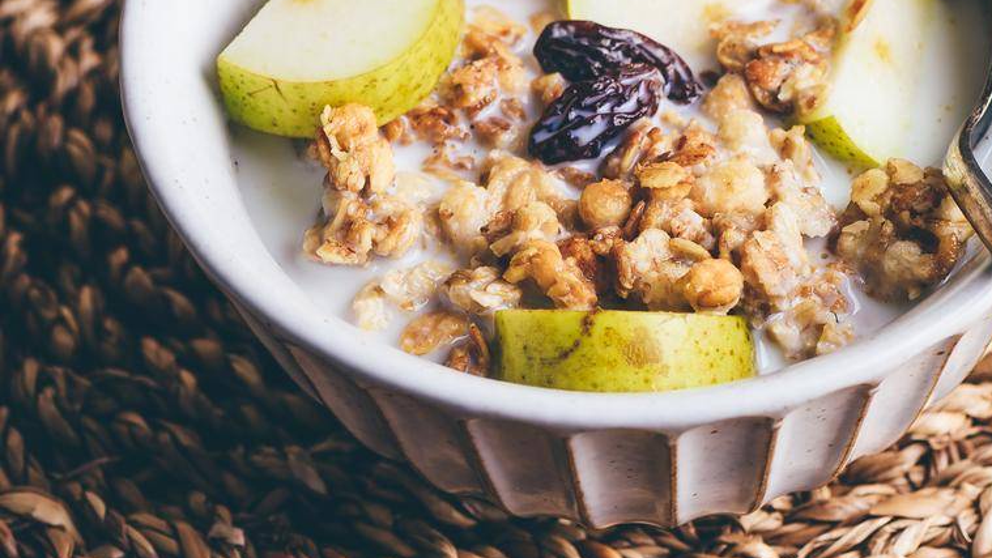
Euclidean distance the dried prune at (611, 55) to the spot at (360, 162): 37 millimeters
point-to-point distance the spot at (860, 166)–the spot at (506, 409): 67 millimeters
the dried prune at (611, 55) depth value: 446 millimeters
